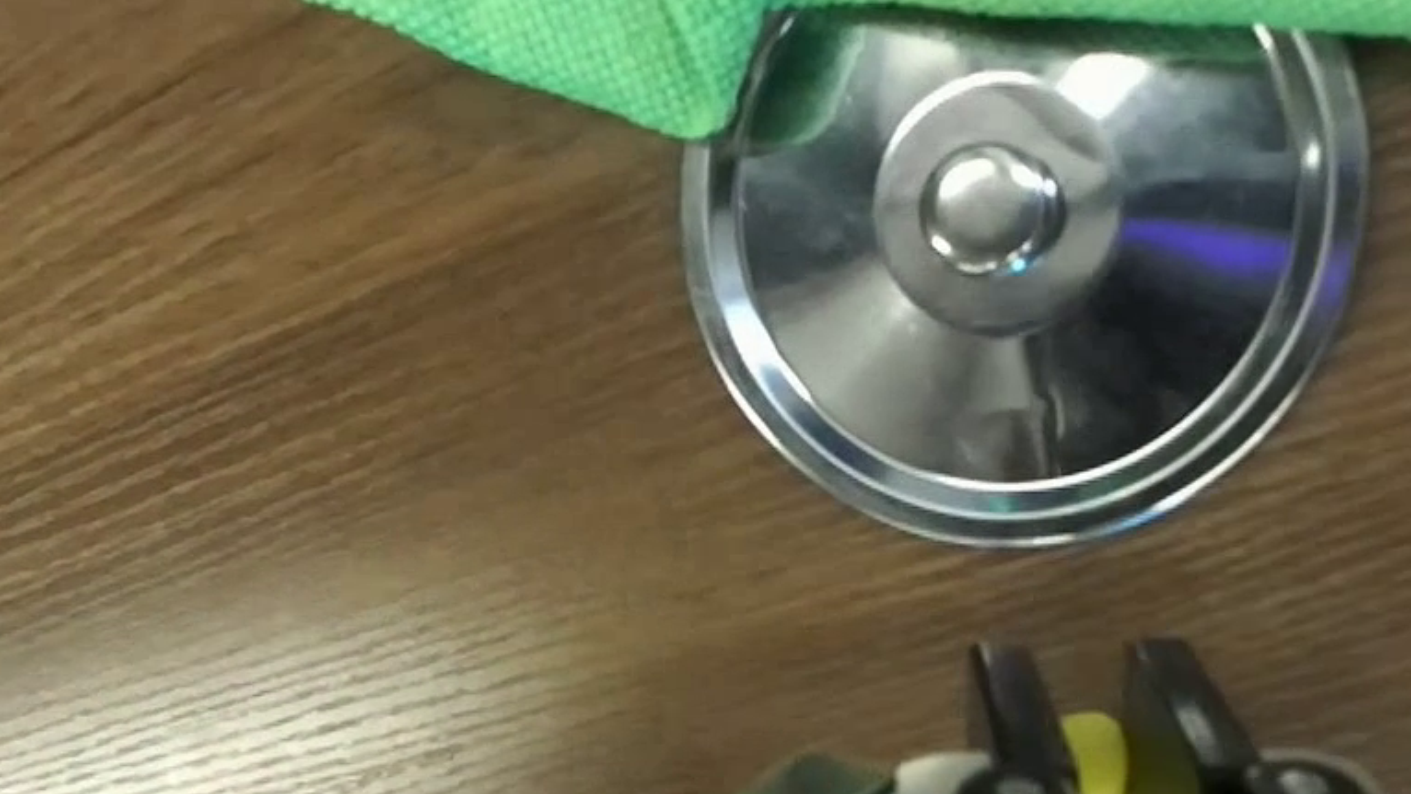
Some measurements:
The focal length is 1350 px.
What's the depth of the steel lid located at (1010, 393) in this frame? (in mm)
197 millimetres
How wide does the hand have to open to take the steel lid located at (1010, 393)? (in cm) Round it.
10 centimetres
